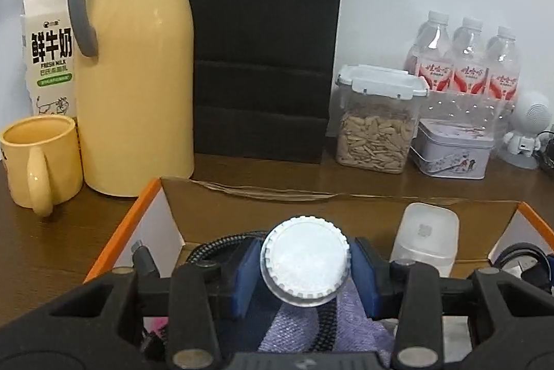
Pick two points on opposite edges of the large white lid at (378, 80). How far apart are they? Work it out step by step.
Actual size ≈ 11.6 cm
Opposite edges: (338, 74), (427, 89)
Size in pixels = √((427 − 338)² + (89 − 74)²) = 90 px
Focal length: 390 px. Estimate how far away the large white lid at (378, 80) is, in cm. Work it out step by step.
Distance from the camera = focal length × actual size / size in pixels = 390 × 11.6 / 90 = 50.3 cm
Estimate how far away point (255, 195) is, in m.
0.30
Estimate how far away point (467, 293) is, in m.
0.09
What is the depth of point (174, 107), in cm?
38.7
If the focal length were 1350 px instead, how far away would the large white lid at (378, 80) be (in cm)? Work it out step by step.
Distance from the camera = focal length × actual size / size in pixels = 1350 × 11.6 / 90 = 174.0 cm
